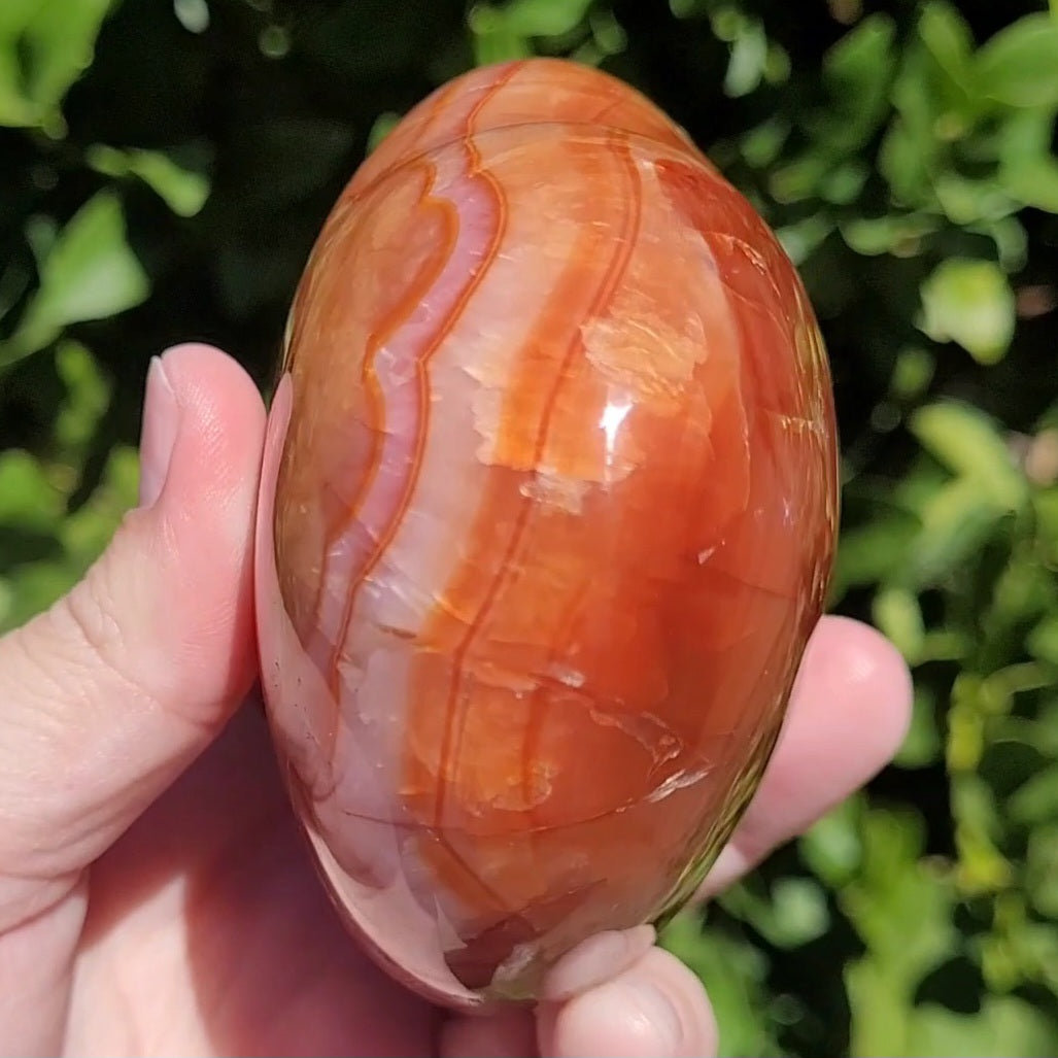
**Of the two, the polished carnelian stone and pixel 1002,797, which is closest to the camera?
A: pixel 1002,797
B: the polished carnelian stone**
B

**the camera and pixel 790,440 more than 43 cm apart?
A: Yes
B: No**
B

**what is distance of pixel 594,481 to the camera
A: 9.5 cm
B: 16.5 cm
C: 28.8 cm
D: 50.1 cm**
B

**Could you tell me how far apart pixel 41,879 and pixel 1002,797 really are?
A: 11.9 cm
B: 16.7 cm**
A

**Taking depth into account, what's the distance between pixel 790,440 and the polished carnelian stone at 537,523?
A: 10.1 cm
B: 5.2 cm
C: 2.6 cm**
C

